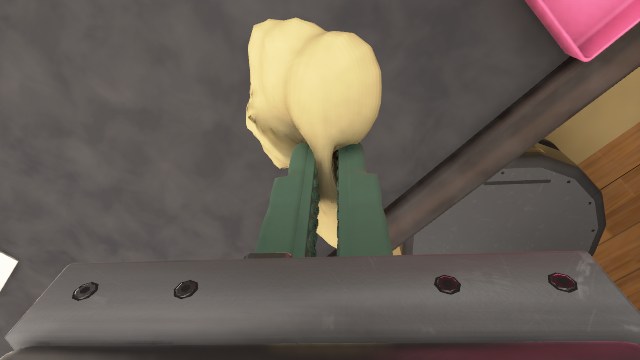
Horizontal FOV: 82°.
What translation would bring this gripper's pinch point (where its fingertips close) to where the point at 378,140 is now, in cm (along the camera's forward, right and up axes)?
(20.5, 5.4, 3.1)

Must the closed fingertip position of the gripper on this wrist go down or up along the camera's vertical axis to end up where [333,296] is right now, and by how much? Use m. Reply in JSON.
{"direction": "down", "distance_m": 0.030}

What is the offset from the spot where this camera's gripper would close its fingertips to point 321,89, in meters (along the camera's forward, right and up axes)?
(-0.029, -0.003, 0.025)

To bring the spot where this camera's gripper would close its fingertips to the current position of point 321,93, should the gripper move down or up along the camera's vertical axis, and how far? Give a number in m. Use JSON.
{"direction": "up", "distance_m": 0.024}

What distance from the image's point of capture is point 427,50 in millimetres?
322

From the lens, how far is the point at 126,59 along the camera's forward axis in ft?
1.105

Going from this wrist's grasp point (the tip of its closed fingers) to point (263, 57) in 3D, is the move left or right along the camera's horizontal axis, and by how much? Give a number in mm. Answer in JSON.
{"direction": "left", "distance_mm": 27}

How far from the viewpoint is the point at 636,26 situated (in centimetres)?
29.2

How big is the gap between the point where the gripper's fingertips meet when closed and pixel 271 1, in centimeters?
20.6

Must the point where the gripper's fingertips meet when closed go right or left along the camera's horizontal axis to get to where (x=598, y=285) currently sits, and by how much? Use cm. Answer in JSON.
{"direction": "right", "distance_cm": 4.6}

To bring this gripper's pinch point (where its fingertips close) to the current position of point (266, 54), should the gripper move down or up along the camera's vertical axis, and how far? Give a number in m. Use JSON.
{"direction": "up", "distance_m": 0.043}

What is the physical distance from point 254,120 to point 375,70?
0.059 m

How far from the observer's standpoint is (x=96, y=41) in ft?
1.082

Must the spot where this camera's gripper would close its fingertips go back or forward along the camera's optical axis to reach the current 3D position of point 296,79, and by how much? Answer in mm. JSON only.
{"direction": "back", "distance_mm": 25}

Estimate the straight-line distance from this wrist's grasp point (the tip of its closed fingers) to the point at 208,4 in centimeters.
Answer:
22.5

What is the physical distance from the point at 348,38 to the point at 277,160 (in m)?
0.059

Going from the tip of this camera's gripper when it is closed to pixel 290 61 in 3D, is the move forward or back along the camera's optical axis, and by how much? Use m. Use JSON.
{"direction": "back", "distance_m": 0.021}

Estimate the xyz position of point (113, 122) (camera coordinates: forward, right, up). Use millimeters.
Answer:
(370, -207, 58)

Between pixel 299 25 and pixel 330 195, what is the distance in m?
0.068

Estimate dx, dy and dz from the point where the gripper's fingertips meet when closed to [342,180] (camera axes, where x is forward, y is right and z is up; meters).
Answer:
(-0.034, 0.004, -0.008)
